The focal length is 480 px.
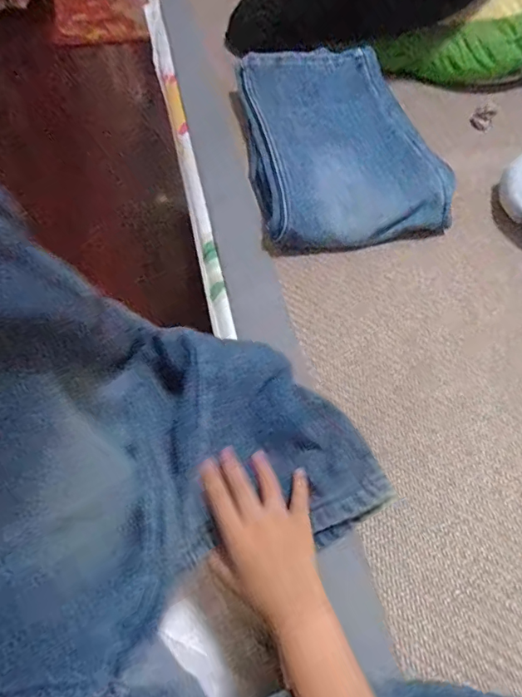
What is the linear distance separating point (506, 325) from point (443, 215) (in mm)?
155

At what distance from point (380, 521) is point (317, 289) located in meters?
0.258

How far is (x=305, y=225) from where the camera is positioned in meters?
0.551

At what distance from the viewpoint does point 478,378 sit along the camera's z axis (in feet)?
1.616

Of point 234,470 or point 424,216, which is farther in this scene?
point 424,216

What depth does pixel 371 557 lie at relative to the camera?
388 millimetres

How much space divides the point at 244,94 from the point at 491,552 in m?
0.651

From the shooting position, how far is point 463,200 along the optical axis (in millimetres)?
652

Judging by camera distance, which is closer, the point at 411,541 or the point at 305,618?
the point at 305,618

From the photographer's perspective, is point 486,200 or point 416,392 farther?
point 486,200

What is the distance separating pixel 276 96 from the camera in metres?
0.703

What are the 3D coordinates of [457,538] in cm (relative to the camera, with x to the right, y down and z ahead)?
(16.3, 15.7, 40.0)

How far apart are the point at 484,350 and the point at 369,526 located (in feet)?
0.768

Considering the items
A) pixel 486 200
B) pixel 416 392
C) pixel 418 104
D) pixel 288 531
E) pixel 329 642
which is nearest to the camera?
pixel 329 642

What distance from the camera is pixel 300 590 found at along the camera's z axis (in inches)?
13.44

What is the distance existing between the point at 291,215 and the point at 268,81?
0.286 m

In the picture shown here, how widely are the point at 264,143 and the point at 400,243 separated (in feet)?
0.709

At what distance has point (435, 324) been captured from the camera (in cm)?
53.1

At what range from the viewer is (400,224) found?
1.916ft

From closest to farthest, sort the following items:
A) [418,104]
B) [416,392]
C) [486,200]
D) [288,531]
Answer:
[288,531] < [416,392] < [486,200] < [418,104]

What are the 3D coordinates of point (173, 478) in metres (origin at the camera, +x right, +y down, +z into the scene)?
(-0.065, 0.096, 0.355)

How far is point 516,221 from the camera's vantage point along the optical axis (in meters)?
0.614

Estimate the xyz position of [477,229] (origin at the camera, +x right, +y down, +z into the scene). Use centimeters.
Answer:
(27.9, -15.4, 62.3)
